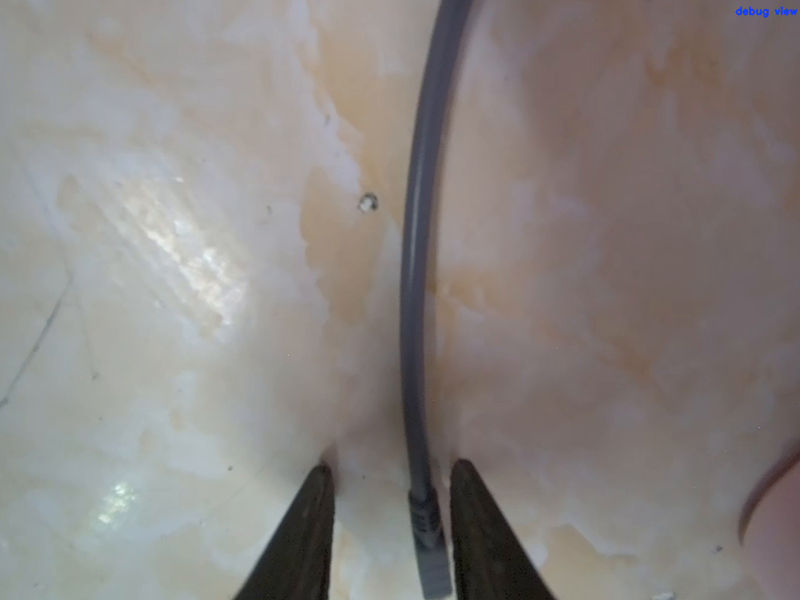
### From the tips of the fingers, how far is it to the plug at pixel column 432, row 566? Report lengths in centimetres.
about 2.5 centimeters

